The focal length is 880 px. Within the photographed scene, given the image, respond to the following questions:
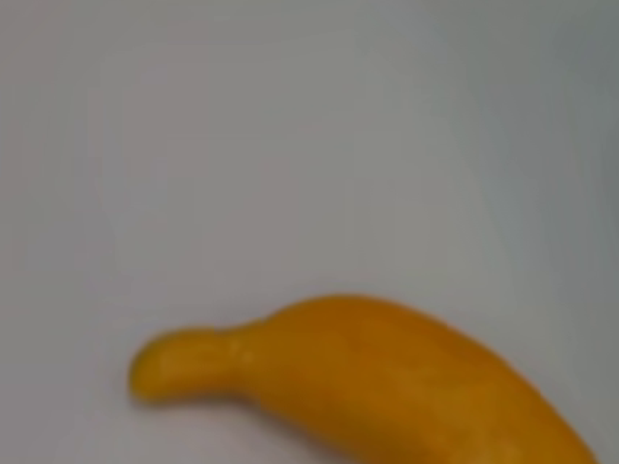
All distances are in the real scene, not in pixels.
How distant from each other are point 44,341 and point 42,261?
2.6cm

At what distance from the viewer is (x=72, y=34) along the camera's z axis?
1.010 ft

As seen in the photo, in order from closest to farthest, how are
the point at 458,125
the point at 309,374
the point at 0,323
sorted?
the point at 309,374
the point at 0,323
the point at 458,125

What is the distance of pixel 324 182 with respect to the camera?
27.6 centimetres

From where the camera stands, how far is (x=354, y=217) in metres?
0.268

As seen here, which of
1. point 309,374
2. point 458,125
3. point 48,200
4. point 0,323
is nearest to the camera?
point 309,374

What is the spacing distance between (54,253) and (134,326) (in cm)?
3.3

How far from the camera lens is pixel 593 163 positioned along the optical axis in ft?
0.965

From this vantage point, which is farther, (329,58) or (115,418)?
(329,58)

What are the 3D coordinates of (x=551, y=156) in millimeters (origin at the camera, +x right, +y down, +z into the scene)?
(81, -25, 294)

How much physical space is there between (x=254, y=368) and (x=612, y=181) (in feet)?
0.478

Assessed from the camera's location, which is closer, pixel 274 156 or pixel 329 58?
pixel 274 156

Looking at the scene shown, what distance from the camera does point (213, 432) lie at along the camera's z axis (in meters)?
0.218

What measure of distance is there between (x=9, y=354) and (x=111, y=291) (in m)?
0.030

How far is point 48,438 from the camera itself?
0.698 ft

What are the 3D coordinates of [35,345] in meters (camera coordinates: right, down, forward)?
(-0.069, 0.029, 0.228)

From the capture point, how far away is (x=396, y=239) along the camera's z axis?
0.865 feet

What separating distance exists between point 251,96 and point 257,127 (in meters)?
0.015

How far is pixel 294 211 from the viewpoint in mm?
267

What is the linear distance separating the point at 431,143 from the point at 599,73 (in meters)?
0.079

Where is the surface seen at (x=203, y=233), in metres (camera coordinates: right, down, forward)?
(-0.031, 0.000, 0.257)

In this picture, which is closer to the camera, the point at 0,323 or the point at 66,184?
the point at 0,323

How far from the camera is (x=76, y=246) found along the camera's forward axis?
250mm
